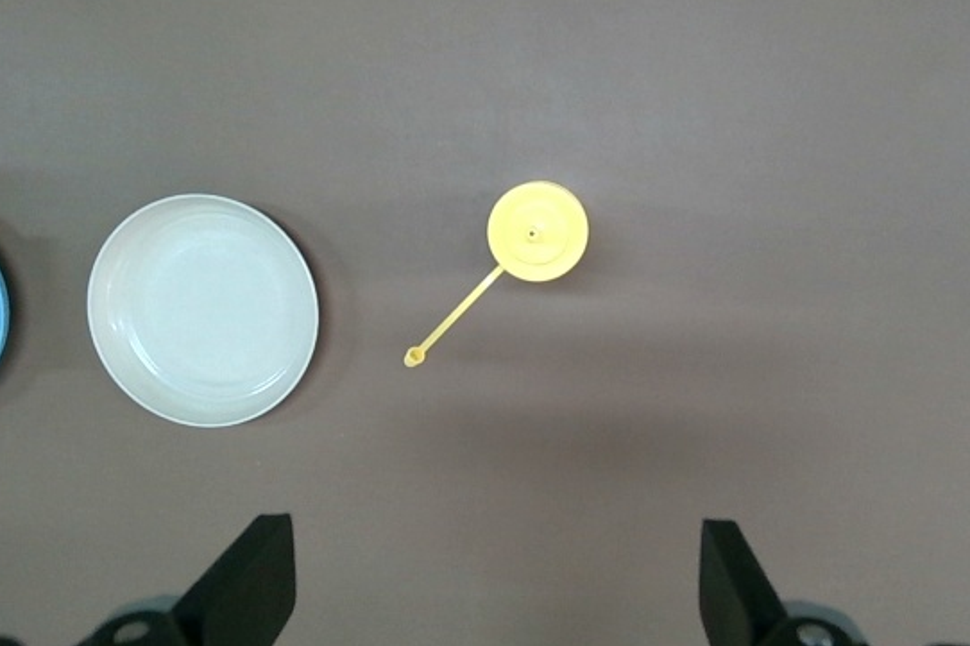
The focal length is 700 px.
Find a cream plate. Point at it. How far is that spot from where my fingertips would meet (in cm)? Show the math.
Where the fingertips would meet: at (502, 536), depth: about 16.4 cm
Cream plate: at (199, 294), depth: about 59.8 cm
Forward = object depth - fingertip depth = 59.8 - 16.4 = 43.4 cm
Right of the fingertips: about -29.2 cm
Down from the fingertips: about -5.1 cm
Total distance = sqrt(forward^2 + right^2 + down^2) = sqrt(43.4^2 + (-29.2)^2 + (-5.1)^2) = 52.6 cm
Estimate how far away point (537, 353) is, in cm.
60.1
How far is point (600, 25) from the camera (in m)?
0.572
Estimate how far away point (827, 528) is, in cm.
60.9
